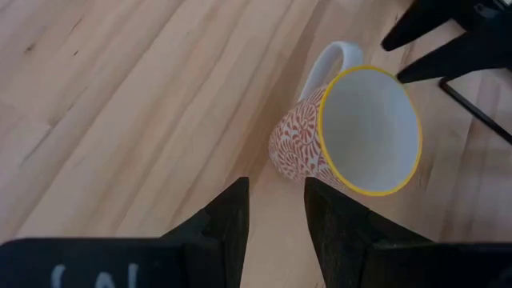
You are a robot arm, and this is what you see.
To tow the handle at <338, 47> closer to the centre of the photo, which side of it should the rope be tied to, left or right?
left
Judging by the camera image, is 'the gripper is not to the right of the mug at <358, 110>' true or false?
true
Splitting the photo into two halves along a vertical line through the gripper, is the handle at <338, 47> found in the right or left part?
right
Imagine wiping the image blank with a sideways stroke beginning at the left border. Does the mug at <358, 110> vanish ahead of the centre point?
no
With image rows numbered from the top starting at zero, is the row number of the handle at <338, 47> smaller than that of the mug at <358, 110>?
yes
